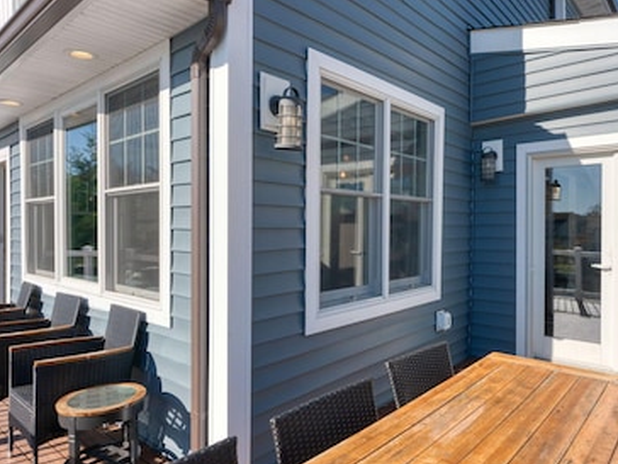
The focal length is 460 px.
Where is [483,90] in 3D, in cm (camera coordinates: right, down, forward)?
(180, -144, 448)

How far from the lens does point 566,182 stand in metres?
4.03

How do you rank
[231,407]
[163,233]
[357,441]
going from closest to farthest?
1. [357,441]
2. [231,407]
3. [163,233]

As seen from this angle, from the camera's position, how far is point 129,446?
285 centimetres

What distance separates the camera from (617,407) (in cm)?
169

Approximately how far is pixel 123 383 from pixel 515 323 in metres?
3.41

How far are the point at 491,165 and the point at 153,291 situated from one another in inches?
129

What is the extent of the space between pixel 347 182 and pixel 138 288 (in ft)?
5.38

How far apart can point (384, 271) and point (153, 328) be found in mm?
1689

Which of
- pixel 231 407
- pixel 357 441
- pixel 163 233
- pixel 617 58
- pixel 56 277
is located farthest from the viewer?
pixel 56 277

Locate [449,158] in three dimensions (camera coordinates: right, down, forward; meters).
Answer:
(1.38, -0.71, 4.31)

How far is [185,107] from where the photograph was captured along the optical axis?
2785 millimetres

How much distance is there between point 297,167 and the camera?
284cm

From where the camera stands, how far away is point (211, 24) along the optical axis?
8.00 feet

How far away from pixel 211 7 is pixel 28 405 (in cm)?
244

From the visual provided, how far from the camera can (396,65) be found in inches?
143

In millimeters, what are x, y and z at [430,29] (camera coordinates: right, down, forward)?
(1111, -1826, 4003)

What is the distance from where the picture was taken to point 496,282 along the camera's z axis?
4454 mm

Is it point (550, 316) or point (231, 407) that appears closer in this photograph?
point (231, 407)

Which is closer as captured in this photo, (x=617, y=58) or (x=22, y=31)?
(x=22, y=31)

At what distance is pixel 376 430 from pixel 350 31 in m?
2.65

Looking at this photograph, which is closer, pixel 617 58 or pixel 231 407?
pixel 231 407

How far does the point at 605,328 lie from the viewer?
377 cm
